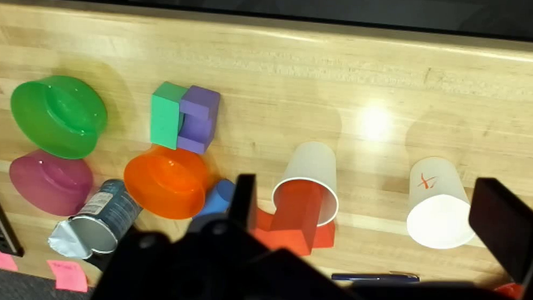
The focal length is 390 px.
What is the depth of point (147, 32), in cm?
47.1
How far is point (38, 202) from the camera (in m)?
0.636
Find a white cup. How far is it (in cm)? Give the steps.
Pixel: (439, 228)
Edge pixels: (428, 157), (443, 248)
Size in pixels = sqrt((443 - 428)^2 + (248 - 157)^2) = 92 px
Actual size ≈ 11.1 cm
Depth = focal length * actual size / size in pixels = 390 * 11.1 / 92 = 47.1 cm
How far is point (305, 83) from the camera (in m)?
0.471
